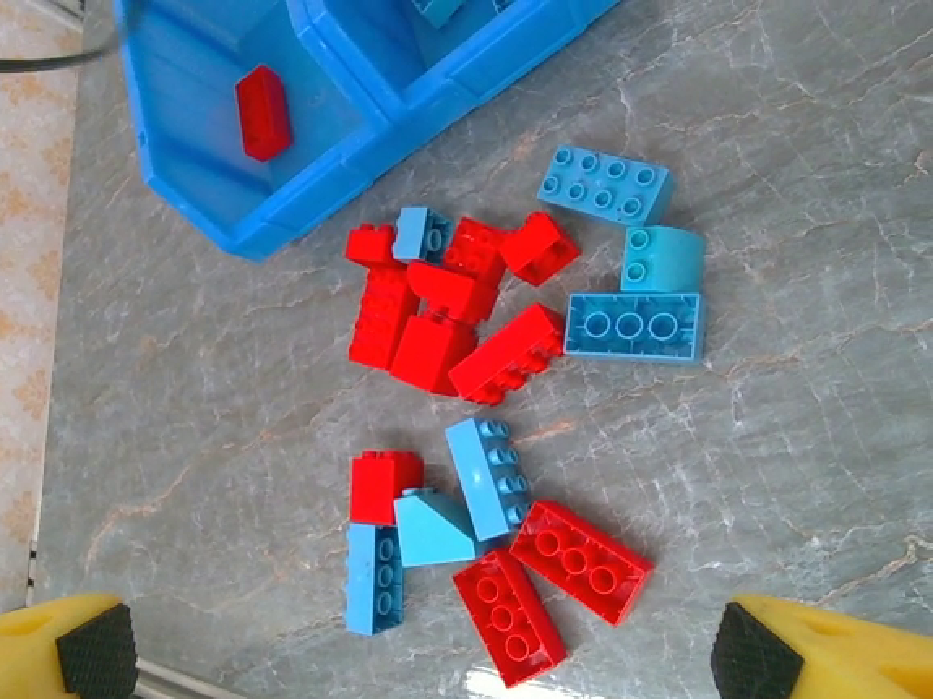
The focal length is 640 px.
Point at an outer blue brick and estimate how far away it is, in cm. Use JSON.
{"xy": [604, 182], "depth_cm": 32.9}
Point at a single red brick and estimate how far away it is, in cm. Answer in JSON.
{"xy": [263, 111], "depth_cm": 47.8}
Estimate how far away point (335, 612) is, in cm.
42.2
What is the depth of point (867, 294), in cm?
27.5
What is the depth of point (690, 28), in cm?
33.1
